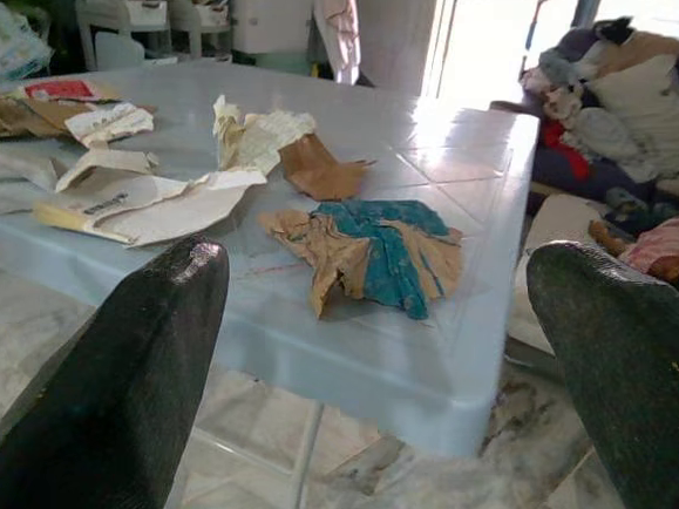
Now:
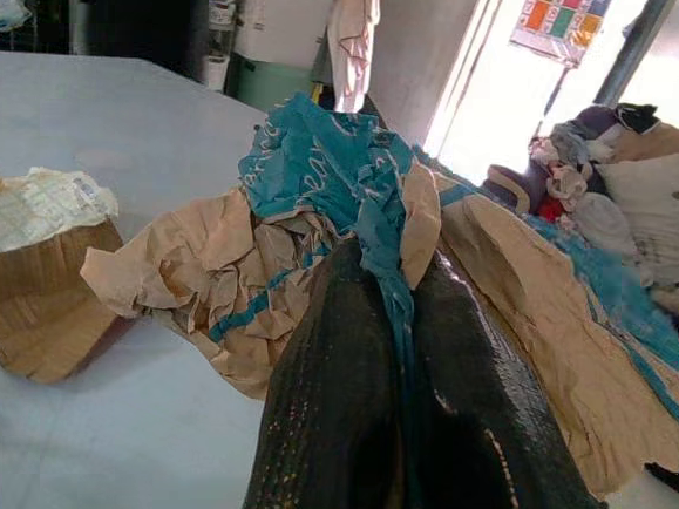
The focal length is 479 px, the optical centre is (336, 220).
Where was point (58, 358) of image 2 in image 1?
[340, 191]
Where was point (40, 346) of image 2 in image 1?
[327, 188]
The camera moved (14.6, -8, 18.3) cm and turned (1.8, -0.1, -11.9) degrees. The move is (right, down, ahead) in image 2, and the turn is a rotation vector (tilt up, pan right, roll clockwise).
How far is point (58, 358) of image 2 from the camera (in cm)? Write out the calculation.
In image 1: (340, 191)
Lens distortion: small
Corrected for the turn = (340, 191) rotated by (-1.8, 0.1, 11.9) degrees = (345, 208)
Shift in x = 345 - 58 = 287 px
Pixels from centre = 345 - 336 = 9 px
Depth = (focal length * move right - pixels from centre * move ahead) / shift = (479 * 14.6 - 9 * 18.3) / 287 = (6993.4 - 164.7) / 287 = 6828.7 / 287 = 23.8 cm
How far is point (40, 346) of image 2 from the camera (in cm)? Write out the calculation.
In image 1: (327, 188)
Lens distortion: small
Corrected for the turn = (327, 188) rotated by (-1.8, 0.1, 11.9) degrees = (333, 202)
Shift in x = 333 - 40 = 293 px
Pixels from centre = 333 - 336 = -3 px
Depth = (focal length * move right - pixels from centre * move ahead) / shift = (479 * 14.6 - (-3) * 18.3) / 293 = (6993.4 - (-54.9)) / 293 = 7048.3 / 293 = 24.1 cm
